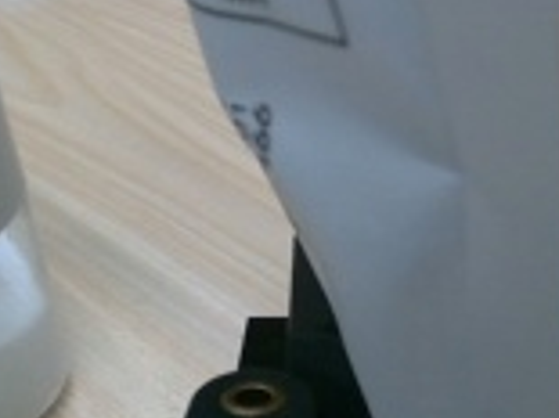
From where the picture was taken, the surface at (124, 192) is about 0.274 metres away.
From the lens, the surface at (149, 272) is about 0.247 metres away.
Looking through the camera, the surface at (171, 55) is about 0.340 metres away.
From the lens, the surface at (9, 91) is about 0.316 metres away.
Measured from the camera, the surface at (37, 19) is 0.357 metres away.
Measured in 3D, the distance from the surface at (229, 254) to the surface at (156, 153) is 0.058 metres.
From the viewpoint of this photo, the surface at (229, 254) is 0.253 metres away.
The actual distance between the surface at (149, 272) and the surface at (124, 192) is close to 0.039 metres.
